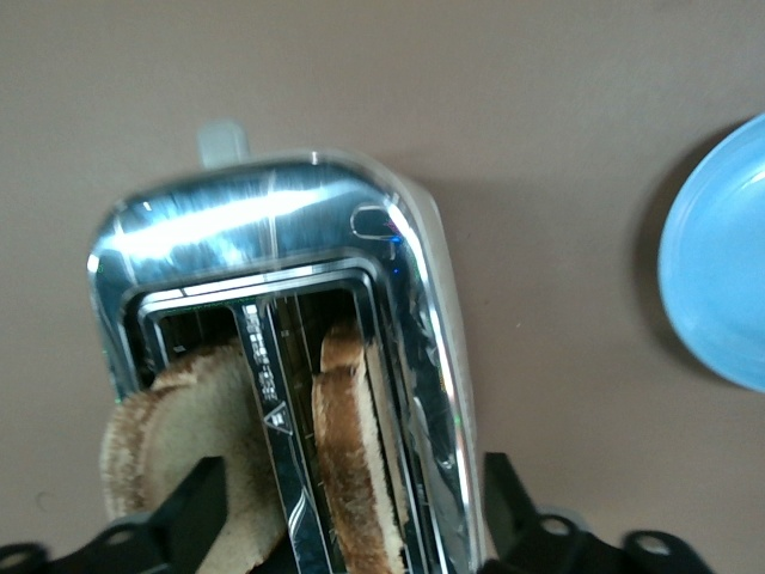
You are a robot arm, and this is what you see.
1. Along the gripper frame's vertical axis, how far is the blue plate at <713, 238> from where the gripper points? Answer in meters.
Go 0.085 meters up.
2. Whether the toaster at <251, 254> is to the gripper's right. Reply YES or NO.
NO
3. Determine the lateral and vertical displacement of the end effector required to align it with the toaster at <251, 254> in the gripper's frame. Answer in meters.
Move 0.043 meters left and 0.075 meters up.
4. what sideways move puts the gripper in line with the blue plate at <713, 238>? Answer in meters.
Looks like 0.235 meters right.
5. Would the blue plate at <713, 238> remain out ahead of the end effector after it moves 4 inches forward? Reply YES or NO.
YES
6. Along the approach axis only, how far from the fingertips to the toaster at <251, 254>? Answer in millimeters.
26 millimeters more.
